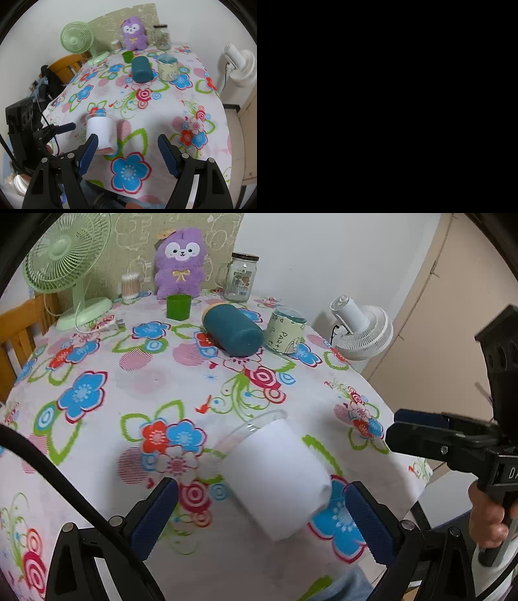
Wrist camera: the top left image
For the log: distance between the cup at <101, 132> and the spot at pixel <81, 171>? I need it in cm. 12.0
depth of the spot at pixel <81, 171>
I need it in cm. 6.2
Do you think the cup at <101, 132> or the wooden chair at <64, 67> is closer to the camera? cup
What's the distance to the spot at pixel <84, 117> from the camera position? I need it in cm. 30.2
